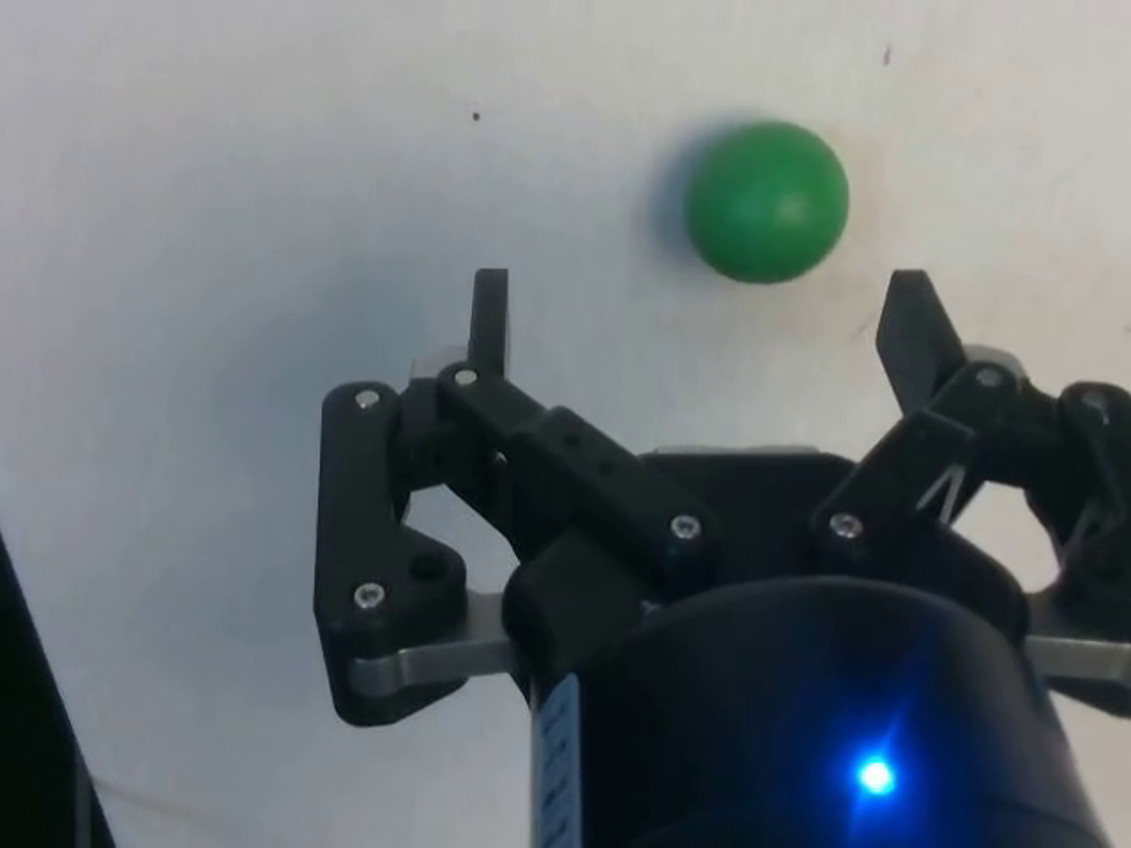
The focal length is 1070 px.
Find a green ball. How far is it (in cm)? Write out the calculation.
Position in the image: (769, 200)
Opposite edges: (683, 202), (849, 202)
Apparent size = 849 - 683 = 166 px
True size: about 4.4 cm
Depth = focal length * true size / apparent size = 1070 * 4.4 / 166 = 28.4 cm
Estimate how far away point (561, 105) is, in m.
0.30
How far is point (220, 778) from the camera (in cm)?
49.5
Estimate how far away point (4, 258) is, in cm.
33.8
